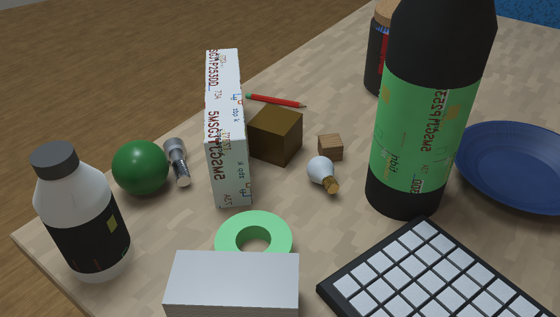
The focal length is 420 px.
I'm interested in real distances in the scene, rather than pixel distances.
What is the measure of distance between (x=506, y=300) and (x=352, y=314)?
0.120 m

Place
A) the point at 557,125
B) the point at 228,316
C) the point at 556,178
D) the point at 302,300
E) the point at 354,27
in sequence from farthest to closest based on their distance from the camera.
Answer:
1. the point at 354,27
2. the point at 557,125
3. the point at 556,178
4. the point at 302,300
5. the point at 228,316

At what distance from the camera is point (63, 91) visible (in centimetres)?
198.6

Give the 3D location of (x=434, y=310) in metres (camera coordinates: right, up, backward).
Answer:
(0.118, -0.116, -0.324)

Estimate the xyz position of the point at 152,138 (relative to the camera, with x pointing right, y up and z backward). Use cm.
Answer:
(-51.1, 8.1, -170.4)

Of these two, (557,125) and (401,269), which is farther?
(557,125)

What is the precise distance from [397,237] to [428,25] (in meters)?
0.185

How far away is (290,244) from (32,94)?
2011 millimetres

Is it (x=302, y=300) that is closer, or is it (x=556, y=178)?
(x=302, y=300)

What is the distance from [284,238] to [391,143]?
12.4cm

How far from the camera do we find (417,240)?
373mm

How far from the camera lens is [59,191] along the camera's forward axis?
0.307 meters

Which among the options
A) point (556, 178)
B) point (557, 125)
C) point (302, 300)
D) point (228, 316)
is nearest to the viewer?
point (228, 316)

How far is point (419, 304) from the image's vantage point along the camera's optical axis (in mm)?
328

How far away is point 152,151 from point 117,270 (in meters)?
0.117

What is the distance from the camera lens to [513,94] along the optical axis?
57.3 centimetres

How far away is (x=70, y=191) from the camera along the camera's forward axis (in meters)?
0.310

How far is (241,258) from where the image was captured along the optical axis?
1.052 feet

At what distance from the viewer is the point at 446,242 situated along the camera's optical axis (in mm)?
371

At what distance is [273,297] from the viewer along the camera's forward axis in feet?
0.970

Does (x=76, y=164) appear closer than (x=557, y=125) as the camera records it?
Yes

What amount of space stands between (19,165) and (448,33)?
171.5cm

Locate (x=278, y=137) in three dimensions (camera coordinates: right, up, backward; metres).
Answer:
(-0.002, 0.022, -0.448)
